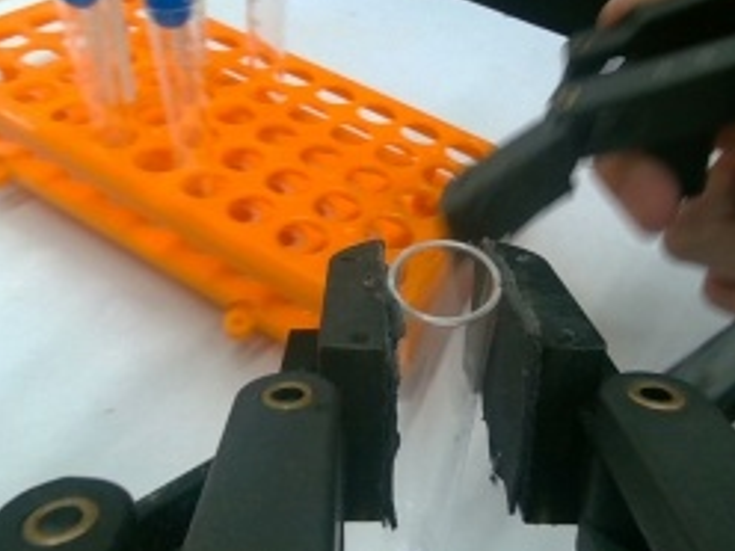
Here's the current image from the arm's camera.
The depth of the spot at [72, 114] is twenty-six centimetres.
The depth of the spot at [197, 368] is twenty-four centimetres.
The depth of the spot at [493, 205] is fifteen centimetres.
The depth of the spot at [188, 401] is twenty-three centimetres.
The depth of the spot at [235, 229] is twenty-two centimetres.
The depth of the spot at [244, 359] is twenty-five centimetres.
